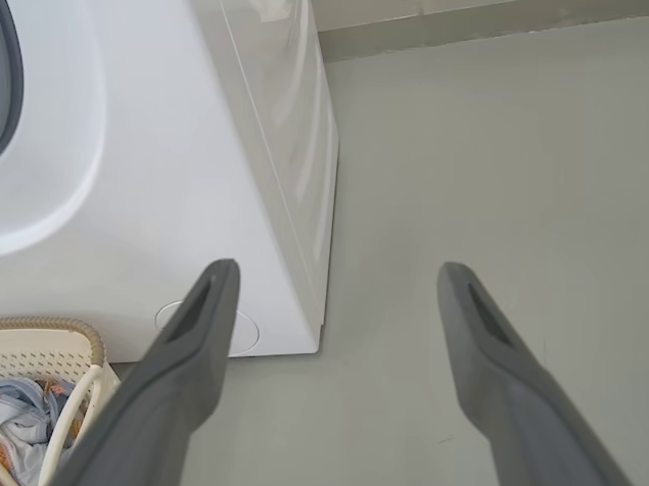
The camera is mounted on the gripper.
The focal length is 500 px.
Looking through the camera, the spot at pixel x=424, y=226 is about 0.662 meters away.
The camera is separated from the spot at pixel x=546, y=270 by 0.579 meters.
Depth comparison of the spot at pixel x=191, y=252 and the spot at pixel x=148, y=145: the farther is the spot at pixel x=191, y=252.
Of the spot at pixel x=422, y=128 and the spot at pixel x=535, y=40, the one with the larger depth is the spot at pixel x=535, y=40.
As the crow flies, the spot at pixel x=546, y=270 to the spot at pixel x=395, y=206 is 0.212 meters.
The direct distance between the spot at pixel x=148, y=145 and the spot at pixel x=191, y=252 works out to 0.112 meters.
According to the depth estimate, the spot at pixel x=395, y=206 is 0.698 meters from the camera.
